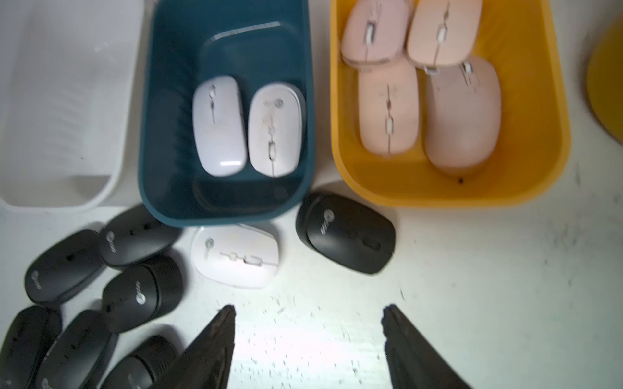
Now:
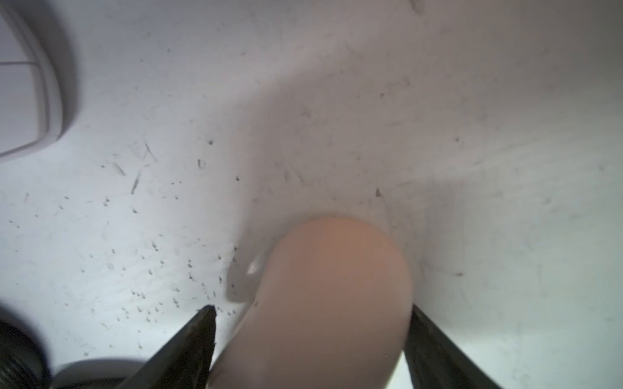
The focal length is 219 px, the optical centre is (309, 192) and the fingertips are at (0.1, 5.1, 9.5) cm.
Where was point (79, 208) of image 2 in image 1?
[260, 311]
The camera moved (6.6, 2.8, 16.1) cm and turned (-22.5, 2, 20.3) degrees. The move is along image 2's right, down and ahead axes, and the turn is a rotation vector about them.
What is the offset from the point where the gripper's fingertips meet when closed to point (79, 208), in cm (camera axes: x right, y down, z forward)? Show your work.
Match in image 1: (260, 311)
Lens distortion: small
With the camera's turn undone = (260, 311) rotated by (22.5, -2, -20.3) degrees = (284, 226)
Shift in x = 284 - 79 = 205 px
Pixels from centre = 284 - 309 = -25 px
Depth = (focal length * move right - pixels from centre * move ahead) / shift = (219 * 6.6 - (-25) * 16.1) / 205 = (1445.4 - (-402.5)) / 205 = 1847.9 / 205 = 9.0 cm
Right of the camera = (x - centre x) * depth / focal length = (79 - 309) * 9.0 / 219 = -9.5 cm
Down from the camera = (y - centre y) * depth / focal length = (208 - 192) * 9.0 / 219 = 0.7 cm
Offset = (right, down, depth) - fingertips = (-9.5, 0.7, 9.0) - (0.1, 5.1, 9.5) = (-9.6, -4.4, -0.5) cm
If I closed now, would that point be between the fingertips? no
